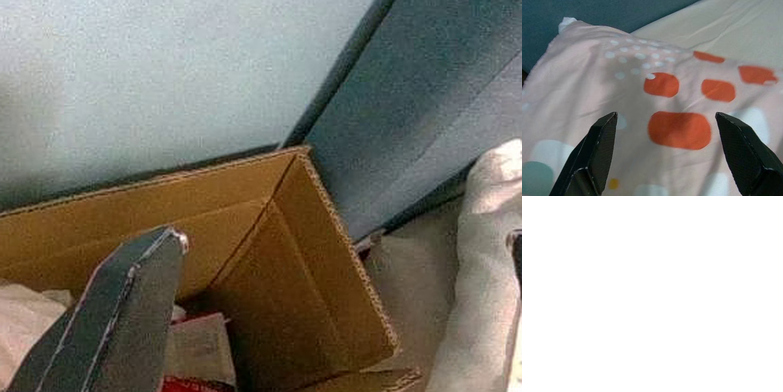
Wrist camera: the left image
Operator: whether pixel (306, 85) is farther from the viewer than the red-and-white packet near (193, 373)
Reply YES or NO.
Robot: NO
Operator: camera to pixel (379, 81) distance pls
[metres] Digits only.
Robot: 0.410
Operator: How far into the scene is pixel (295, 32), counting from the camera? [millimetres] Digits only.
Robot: 397
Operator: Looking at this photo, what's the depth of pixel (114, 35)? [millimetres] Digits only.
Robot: 334
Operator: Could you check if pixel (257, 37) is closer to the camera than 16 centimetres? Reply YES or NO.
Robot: NO
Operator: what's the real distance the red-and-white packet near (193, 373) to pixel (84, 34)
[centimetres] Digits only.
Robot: 45.3
